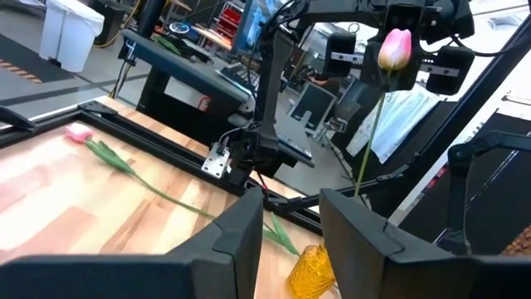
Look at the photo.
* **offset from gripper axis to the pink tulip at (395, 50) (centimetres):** 13.9 to the right / 6.1 up
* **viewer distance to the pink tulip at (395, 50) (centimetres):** 31.4
